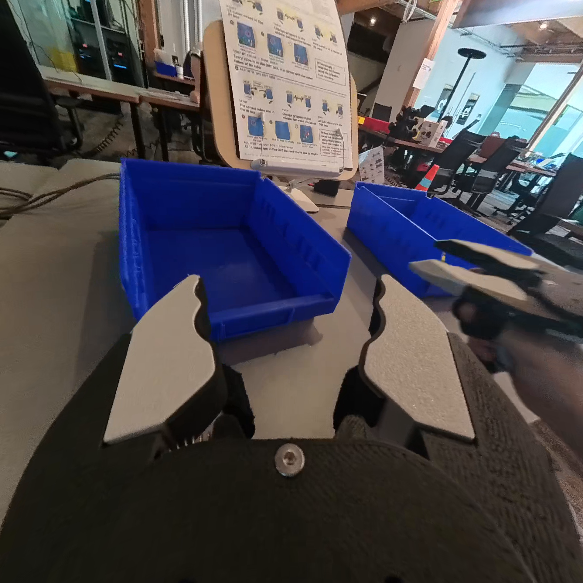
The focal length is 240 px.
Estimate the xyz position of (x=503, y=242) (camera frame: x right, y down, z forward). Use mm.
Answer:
(396, -92, 457)

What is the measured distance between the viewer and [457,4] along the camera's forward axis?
4.116 m

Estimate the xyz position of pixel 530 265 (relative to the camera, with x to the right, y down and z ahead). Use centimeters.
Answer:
(23.1, -2.5, 23.6)

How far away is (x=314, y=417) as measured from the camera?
227 millimetres

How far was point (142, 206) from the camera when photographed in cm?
38.9

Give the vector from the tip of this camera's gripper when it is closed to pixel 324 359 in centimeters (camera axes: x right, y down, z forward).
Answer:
(3.9, 8.7, 13.6)

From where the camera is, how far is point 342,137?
21.78 inches

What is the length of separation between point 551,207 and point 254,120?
2463 mm

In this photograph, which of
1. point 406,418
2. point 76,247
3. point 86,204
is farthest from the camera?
point 86,204

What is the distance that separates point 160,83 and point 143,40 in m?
1.005

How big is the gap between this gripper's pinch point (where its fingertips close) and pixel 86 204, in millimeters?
475

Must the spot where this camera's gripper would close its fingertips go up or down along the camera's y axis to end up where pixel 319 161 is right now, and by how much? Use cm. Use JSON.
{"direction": "up", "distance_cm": 27.4}

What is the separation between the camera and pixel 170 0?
432.6cm

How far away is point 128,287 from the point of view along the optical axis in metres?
0.174

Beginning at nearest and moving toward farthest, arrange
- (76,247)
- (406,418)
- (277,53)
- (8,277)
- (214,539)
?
(214,539), (406,418), (8,277), (76,247), (277,53)

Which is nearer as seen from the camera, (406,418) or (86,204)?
(406,418)

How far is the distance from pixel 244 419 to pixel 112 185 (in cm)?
54.6

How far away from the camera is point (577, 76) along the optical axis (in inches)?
179.69

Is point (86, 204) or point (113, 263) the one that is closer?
point (113, 263)

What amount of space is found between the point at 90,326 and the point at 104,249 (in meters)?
0.147

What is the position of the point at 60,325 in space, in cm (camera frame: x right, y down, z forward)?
(-23.0, 3.3, 24.4)

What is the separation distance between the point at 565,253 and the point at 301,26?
2.279m

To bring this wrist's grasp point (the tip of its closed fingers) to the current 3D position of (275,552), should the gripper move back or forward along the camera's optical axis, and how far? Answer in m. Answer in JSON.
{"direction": "back", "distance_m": 0.105}

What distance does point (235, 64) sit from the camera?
0.424 m

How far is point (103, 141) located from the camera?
196.9 cm

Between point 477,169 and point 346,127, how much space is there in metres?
3.787

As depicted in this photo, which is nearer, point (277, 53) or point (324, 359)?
point (324, 359)
